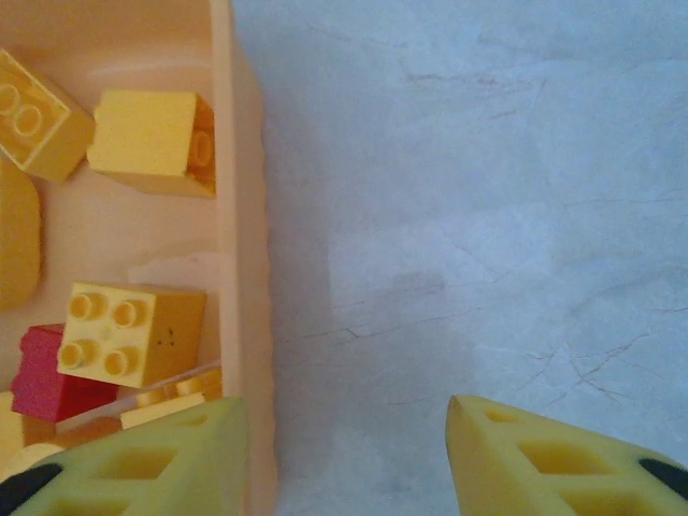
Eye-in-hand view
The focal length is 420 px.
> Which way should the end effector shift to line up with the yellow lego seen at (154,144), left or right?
Left.
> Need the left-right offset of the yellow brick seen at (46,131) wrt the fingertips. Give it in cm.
Left 12.3 cm.
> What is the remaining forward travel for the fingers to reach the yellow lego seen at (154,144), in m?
0.087 m.
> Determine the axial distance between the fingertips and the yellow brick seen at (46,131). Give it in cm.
11.0 cm.
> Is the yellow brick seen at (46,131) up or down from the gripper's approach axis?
Up.
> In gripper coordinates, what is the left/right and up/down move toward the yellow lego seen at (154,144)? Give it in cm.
Left 6.9 cm, up 4.3 cm.
